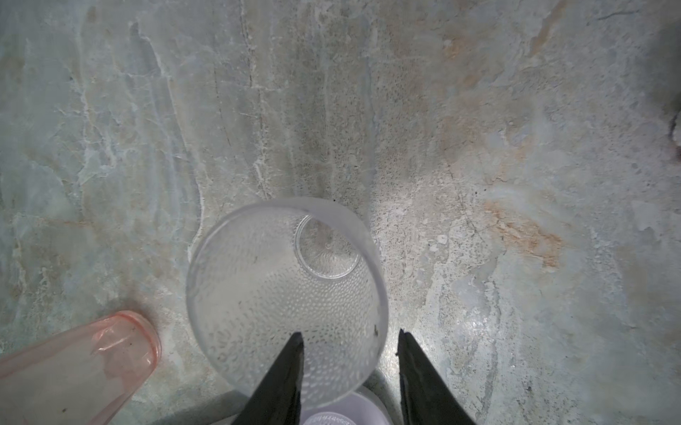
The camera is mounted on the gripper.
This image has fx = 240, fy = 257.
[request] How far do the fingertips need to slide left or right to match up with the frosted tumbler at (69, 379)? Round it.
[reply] 6 inches left
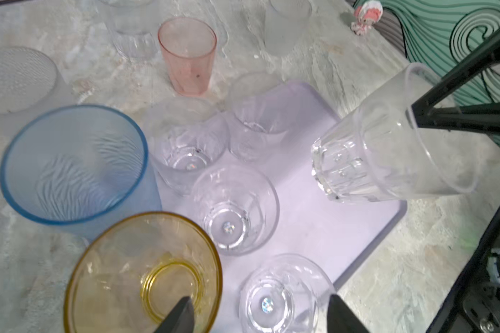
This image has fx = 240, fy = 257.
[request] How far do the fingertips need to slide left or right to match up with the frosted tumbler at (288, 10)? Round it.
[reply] 2 inches right
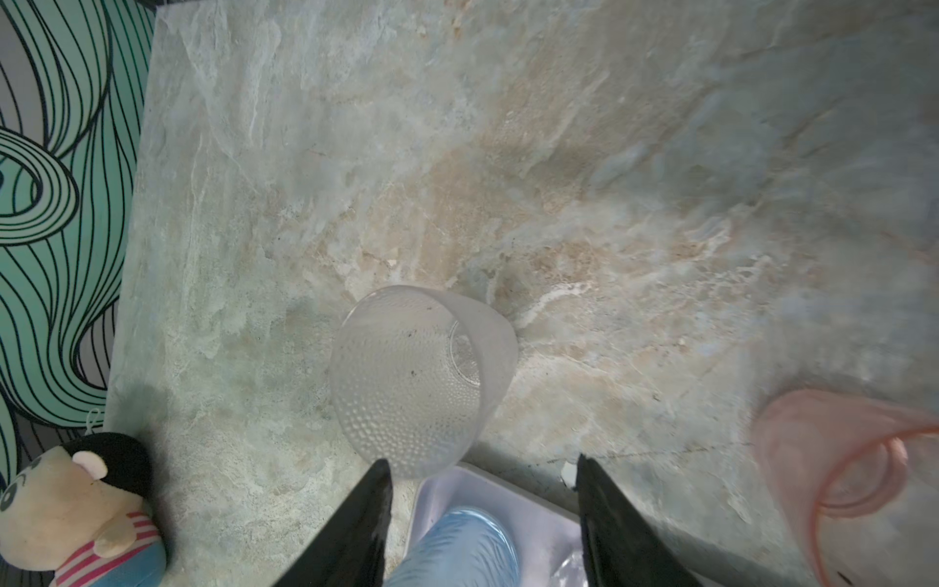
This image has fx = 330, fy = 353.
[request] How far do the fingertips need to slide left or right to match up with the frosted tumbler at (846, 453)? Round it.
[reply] 5 inches right
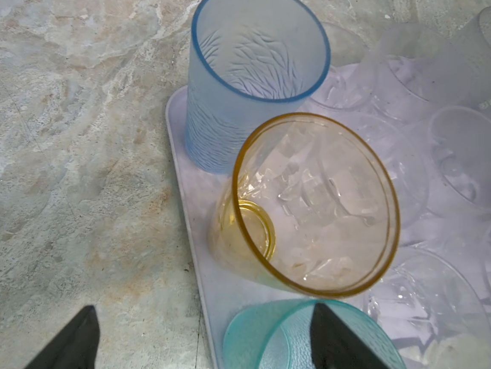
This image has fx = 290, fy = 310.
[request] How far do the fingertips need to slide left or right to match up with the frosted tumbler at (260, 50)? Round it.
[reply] 2 inches right
